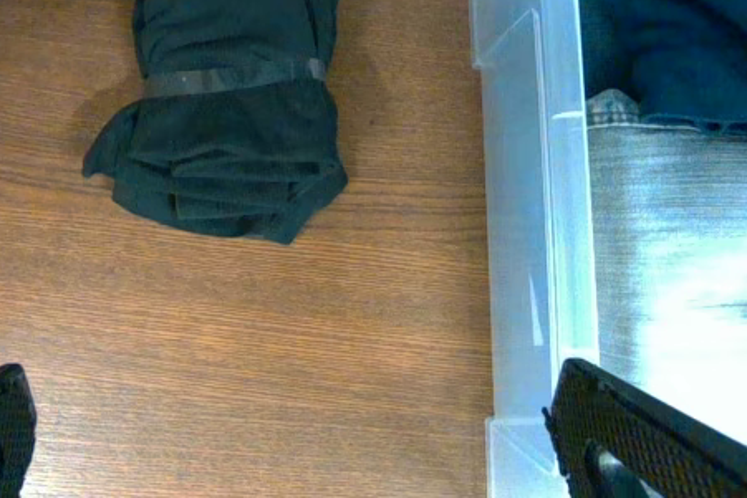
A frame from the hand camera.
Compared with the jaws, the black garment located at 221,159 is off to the left.
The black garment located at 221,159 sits twenty-eight centimetres from the camera.
